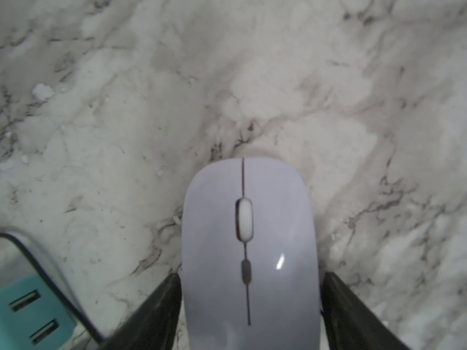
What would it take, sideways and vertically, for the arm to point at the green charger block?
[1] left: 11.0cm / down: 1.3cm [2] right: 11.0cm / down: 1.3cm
1
